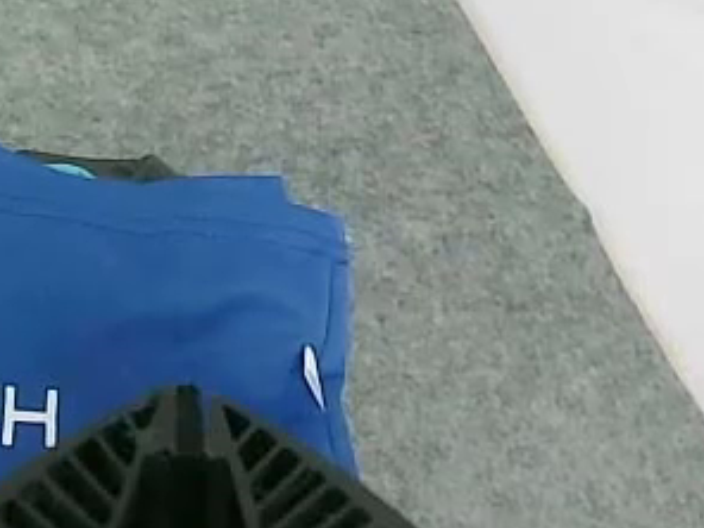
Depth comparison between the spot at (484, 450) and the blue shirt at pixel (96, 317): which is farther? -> the spot at (484, 450)
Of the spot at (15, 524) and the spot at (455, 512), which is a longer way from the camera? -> the spot at (455, 512)
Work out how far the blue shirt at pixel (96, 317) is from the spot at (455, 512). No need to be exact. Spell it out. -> one hundred eighty-six millimetres
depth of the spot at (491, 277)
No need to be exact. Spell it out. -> five hundred thirty-five millimetres
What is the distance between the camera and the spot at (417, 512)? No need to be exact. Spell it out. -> four hundred forty-six millimetres
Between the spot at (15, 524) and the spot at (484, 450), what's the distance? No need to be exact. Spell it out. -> three hundred ninety millimetres
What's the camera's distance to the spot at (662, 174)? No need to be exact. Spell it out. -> five hundred fifty-nine millimetres
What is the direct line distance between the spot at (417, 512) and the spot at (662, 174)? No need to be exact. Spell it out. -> two hundred twenty-seven millimetres
